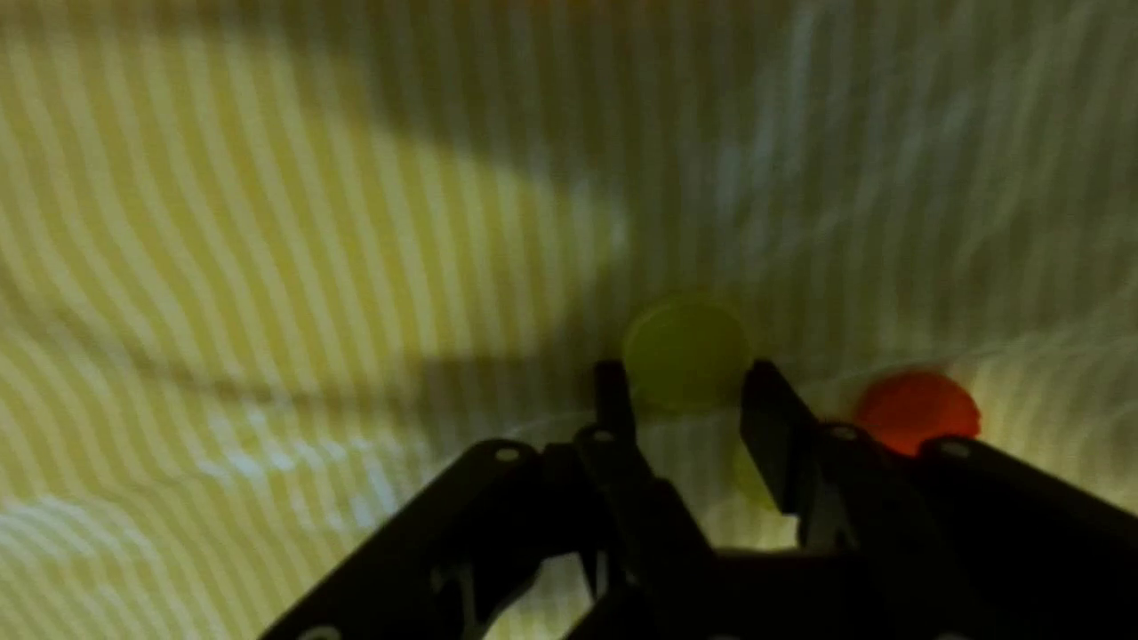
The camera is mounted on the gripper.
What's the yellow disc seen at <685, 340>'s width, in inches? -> Somewhere near 1.2 inches.
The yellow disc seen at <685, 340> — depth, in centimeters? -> 15.6 centimeters.
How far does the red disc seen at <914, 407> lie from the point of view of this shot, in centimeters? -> That's 16.4 centimeters.
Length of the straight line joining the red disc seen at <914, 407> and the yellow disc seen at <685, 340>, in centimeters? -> About 6.2 centimeters, straight-line.
